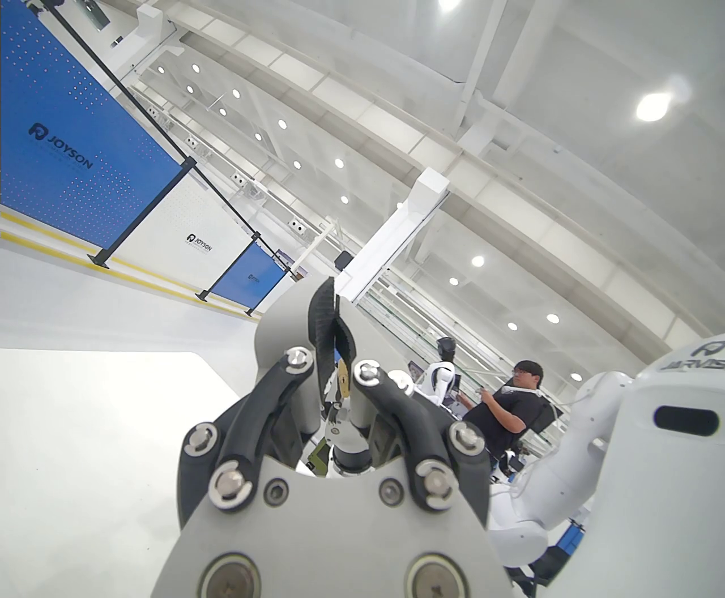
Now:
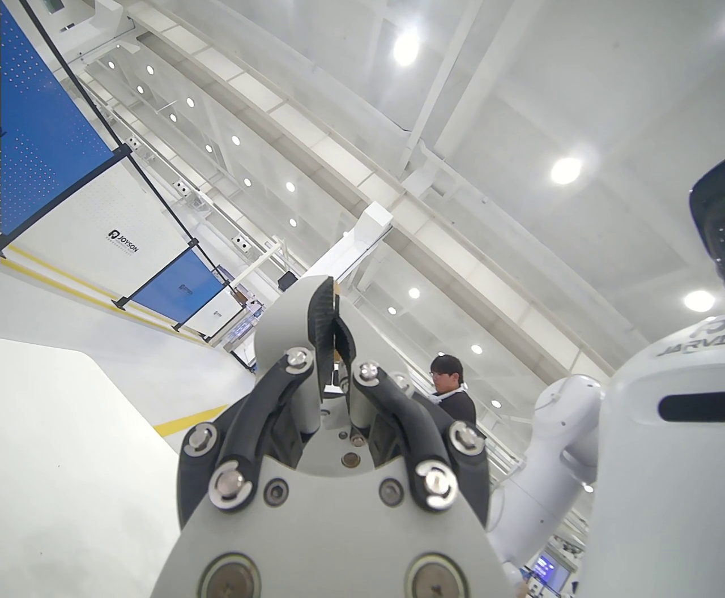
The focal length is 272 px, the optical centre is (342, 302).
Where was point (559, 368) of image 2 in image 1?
[651, 337]
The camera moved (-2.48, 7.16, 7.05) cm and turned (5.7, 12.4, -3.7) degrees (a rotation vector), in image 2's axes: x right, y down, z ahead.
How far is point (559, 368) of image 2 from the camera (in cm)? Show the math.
In image 1: (651, 337)
Lens distortion: too large to triangulate
Estimated depth ≈ 455.3 cm
